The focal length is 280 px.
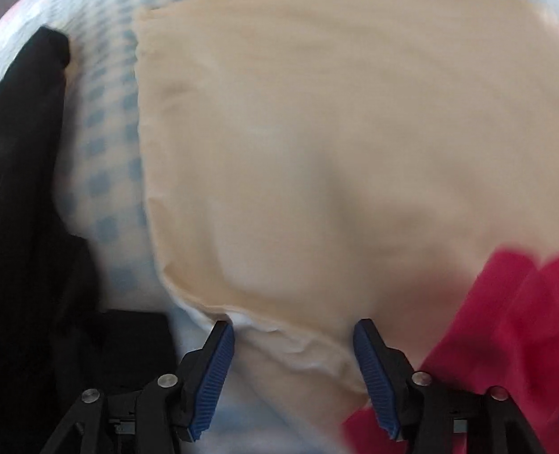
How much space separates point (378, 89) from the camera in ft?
0.460

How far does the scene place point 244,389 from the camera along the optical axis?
0.107 m

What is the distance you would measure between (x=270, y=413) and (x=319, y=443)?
2.8 centimetres

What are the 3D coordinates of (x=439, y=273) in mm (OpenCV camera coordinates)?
(74, 20, 112)

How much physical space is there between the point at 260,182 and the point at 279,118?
38 millimetres

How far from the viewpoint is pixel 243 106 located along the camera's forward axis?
14.3 centimetres

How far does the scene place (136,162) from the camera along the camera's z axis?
0.482 ft

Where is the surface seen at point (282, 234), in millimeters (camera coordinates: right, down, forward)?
(1, 3, 123)

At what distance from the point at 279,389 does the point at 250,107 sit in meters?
0.142

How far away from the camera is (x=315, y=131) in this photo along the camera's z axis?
135mm

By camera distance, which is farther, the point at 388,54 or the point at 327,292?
the point at 388,54

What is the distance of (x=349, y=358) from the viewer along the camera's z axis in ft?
0.349

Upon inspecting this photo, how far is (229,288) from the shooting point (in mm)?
121

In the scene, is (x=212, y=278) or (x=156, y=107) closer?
(x=212, y=278)

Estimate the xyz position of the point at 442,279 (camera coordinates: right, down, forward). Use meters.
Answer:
(0.075, 0.023, 0.111)

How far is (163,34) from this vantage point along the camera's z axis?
0.558ft

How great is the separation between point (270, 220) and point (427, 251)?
7.4 cm

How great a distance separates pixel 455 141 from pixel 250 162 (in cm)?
11.3

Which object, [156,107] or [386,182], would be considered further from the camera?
[156,107]

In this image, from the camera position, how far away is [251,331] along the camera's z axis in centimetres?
11.3

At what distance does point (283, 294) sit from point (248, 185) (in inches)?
2.10
